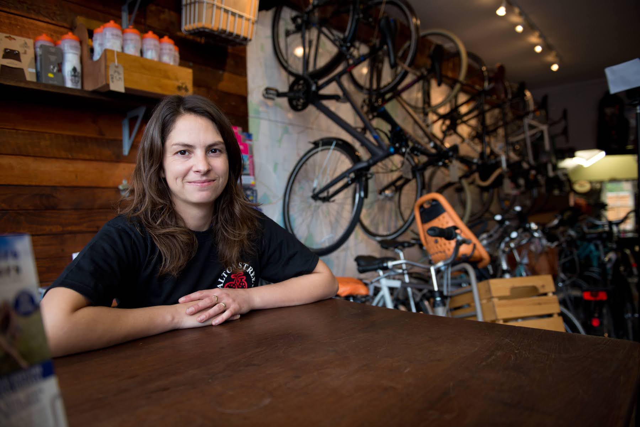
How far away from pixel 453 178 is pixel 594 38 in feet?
10.7

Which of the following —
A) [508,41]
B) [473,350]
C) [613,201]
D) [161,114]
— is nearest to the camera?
[473,350]

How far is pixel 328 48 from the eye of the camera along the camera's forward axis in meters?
3.51

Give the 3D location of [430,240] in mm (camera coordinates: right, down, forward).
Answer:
(673, 163, 2574)

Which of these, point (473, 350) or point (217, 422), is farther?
point (473, 350)

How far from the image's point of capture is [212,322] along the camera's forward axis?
0.97 m

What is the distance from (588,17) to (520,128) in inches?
74.1

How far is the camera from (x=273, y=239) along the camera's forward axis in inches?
54.1

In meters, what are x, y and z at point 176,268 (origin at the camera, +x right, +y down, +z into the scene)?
(-0.39, 0.15, 1.14)

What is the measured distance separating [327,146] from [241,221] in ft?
5.73

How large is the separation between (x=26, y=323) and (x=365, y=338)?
0.62 metres

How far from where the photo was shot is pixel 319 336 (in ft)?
2.69

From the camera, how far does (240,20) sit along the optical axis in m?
2.20

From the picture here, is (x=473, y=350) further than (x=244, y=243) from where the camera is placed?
No

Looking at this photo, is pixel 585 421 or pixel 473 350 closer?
pixel 585 421

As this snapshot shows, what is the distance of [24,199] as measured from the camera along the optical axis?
1759 millimetres

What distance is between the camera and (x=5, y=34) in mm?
1555

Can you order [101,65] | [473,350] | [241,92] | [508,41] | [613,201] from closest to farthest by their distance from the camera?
[473,350], [101,65], [241,92], [508,41], [613,201]

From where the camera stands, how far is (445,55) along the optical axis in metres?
4.18

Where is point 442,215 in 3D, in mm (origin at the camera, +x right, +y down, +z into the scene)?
(715, 13, 2467)

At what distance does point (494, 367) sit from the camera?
626 millimetres

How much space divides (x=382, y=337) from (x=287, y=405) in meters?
0.33

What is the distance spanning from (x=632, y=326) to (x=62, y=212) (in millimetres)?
3450
